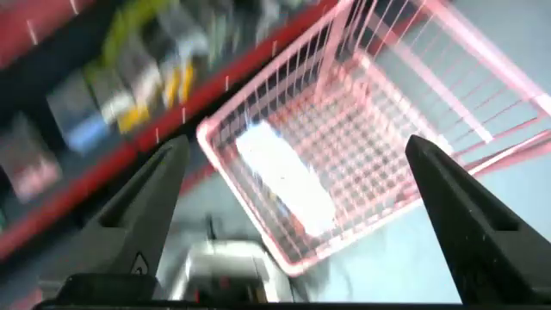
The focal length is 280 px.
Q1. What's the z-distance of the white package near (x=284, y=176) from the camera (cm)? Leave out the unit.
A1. 54.3

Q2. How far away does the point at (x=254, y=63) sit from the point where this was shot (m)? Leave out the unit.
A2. 0.822

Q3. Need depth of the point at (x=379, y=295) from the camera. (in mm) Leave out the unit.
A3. 1053

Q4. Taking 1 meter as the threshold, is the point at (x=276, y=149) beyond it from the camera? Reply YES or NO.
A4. NO

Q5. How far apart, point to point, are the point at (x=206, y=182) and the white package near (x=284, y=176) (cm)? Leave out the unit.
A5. 79.7

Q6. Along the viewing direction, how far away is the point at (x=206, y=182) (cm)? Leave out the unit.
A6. 126.8

